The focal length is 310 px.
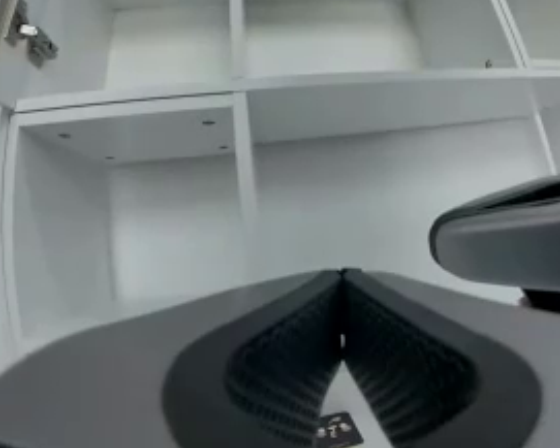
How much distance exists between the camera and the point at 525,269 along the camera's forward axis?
0.100 m

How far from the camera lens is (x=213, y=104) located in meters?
0.315

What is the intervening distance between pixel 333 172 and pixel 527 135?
1.662 feet

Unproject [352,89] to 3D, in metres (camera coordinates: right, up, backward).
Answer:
(0.086, 0.159, -0.343)

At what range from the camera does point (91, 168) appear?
0.480 metres

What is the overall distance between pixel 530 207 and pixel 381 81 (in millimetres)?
276

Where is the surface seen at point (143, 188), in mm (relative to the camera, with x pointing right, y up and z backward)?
(-246, 54, -556)

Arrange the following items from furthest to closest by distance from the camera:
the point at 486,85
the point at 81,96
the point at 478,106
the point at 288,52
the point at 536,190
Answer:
the point at 288,52, the point at 478,106, the point at 486,85, the point at 81,96, the point at 536,190

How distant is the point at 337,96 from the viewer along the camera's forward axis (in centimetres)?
36.0

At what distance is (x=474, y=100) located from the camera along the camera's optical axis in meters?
0.421

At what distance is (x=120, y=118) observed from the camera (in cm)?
31.9

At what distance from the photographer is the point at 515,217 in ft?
0.326

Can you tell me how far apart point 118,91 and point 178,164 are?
0.254 meters

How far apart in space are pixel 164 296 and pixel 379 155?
1.542 ft

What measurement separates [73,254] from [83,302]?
0.075 metres

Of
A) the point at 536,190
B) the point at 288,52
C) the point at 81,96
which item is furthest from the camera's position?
the point at 288,52

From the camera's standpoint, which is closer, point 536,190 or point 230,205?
point 536,190

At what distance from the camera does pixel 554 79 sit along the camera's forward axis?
0.342 metres

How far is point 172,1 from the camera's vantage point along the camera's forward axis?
20.56 inches

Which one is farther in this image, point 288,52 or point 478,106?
point 288,52

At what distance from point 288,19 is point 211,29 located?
16.1 centimetres

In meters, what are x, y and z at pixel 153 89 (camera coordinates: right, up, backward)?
(-0.140, 0.135, -0.307)
